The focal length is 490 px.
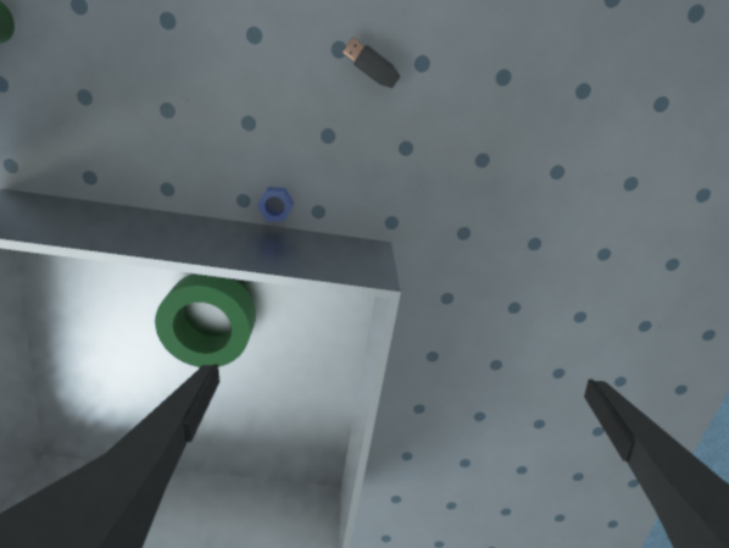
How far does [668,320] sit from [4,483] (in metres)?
0.40

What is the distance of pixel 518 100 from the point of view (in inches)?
9.62

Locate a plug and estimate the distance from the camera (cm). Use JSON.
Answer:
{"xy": [372, 64], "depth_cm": 22.9}

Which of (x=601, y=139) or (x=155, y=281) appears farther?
(x=155, y=281)

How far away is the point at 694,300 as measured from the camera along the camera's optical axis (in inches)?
11.42

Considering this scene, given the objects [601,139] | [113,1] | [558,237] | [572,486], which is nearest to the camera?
[113,1]

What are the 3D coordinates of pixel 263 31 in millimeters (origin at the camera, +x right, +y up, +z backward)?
(-47, 113, -230)

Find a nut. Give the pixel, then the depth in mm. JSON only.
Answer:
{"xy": [268, 211], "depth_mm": 258}

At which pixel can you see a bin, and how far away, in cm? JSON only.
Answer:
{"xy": [109, 369], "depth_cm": 29.9}

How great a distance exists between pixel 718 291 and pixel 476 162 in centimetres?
16.4

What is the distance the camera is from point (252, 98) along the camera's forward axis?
242mm

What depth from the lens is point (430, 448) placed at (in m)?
0.33

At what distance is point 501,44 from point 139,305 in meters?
0.24

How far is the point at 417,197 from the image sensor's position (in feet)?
0.86

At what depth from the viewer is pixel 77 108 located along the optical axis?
242 mm

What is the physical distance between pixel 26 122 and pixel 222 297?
130mm

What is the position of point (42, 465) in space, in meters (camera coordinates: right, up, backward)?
(-0.210, -0.125, -0.318)

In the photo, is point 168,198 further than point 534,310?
No

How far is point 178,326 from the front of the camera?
0.28 metres

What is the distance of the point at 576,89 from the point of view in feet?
0.80
